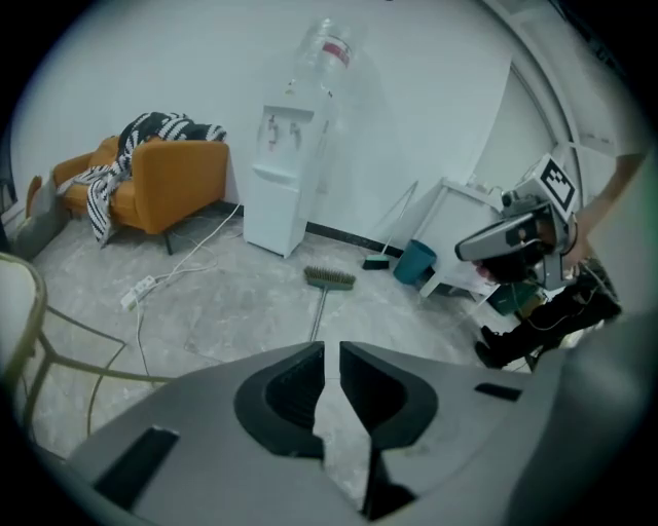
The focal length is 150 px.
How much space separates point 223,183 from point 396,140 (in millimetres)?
1252

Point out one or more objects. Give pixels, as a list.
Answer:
- water dispenser (280, 175)

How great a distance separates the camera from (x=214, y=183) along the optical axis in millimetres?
819

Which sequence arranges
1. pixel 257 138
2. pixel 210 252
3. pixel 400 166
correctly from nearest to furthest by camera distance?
pixel 257 138 → pixel 210 252 → pixel 400 166

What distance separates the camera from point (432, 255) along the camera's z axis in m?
1.031

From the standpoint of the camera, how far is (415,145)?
2.787 ft

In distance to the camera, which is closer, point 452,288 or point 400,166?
point 400,166

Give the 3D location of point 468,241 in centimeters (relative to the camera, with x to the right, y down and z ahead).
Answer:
(15.8, -2.4, 14.4)

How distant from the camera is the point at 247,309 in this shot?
56.0 centimetres

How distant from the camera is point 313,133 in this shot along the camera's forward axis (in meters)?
0.530

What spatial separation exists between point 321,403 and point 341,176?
1.206 meters

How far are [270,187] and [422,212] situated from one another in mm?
1152

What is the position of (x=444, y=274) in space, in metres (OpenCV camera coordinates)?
(0.785, 0.082, 0.938)

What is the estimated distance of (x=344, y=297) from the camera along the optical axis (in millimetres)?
796

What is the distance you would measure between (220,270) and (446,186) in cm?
157.4

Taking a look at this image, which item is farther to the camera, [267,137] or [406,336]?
[406,336]

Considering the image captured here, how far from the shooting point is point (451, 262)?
901 millimetres

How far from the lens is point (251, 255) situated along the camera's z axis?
81.7 centimetres
